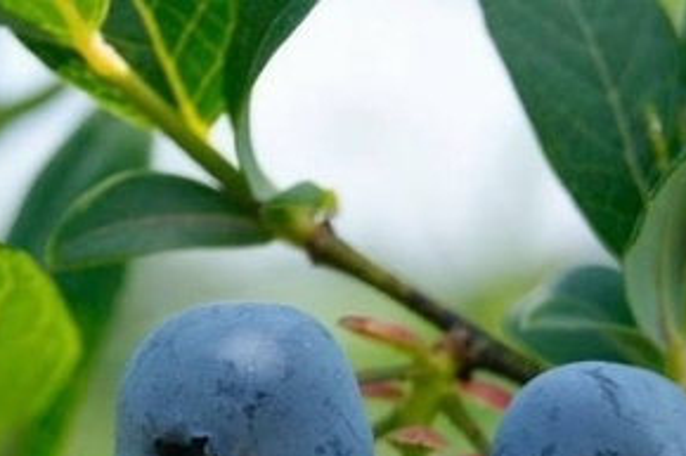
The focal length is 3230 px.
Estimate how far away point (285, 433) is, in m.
0.17
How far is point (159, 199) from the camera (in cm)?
19.4
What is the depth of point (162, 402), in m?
0.17
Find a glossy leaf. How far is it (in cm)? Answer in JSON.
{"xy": [147, 220], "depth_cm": 19.3}
